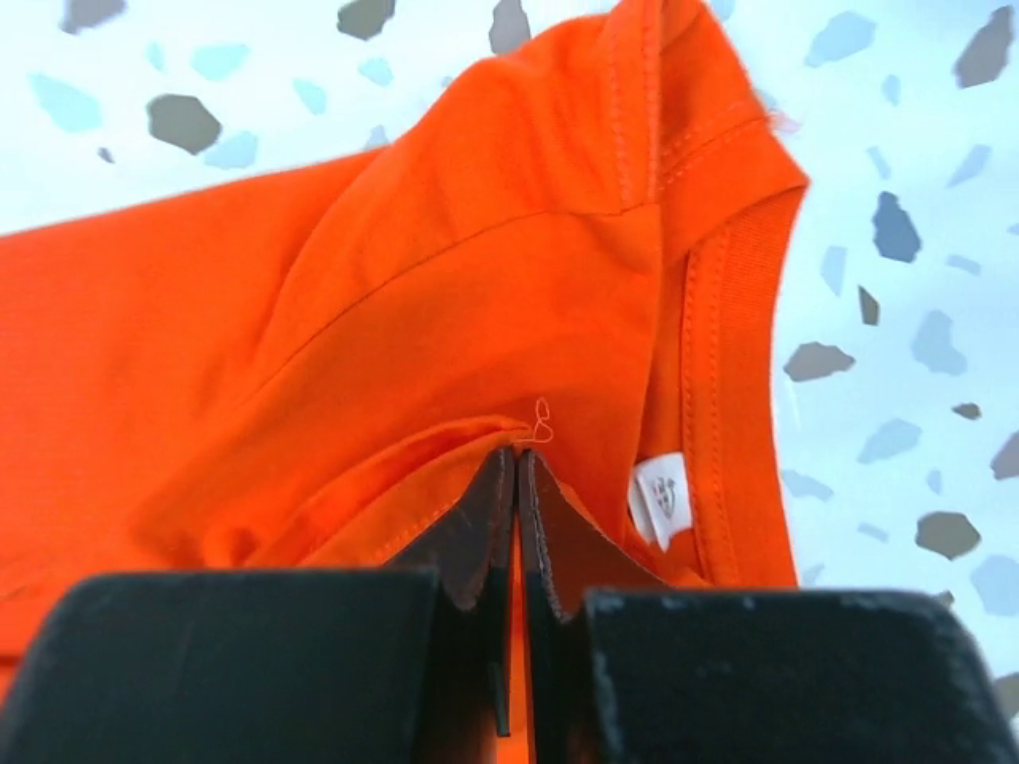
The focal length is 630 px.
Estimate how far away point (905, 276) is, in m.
0.19
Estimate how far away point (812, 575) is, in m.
0.20
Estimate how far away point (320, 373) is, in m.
0.17
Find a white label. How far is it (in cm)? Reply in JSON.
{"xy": [661, 491], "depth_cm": 19.1}
